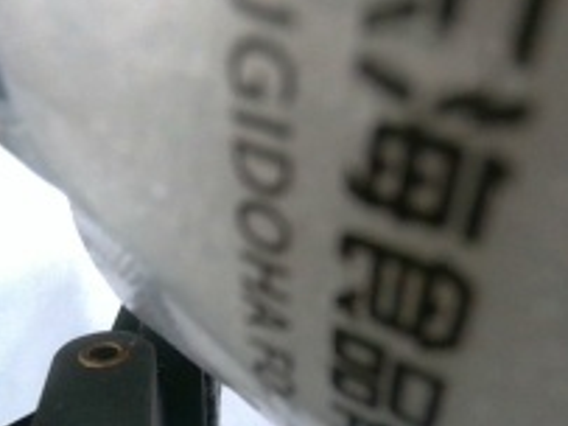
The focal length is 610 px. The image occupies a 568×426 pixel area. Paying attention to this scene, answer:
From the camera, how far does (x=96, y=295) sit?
277mm

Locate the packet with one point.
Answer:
[505,172]

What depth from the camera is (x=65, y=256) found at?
0.30m

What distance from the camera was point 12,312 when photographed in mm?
289

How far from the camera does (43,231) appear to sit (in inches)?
12.57

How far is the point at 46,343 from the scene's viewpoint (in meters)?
0.27

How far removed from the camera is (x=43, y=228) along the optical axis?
321 mm

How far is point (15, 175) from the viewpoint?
0.36 metres

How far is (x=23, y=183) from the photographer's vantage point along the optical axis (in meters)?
0.35
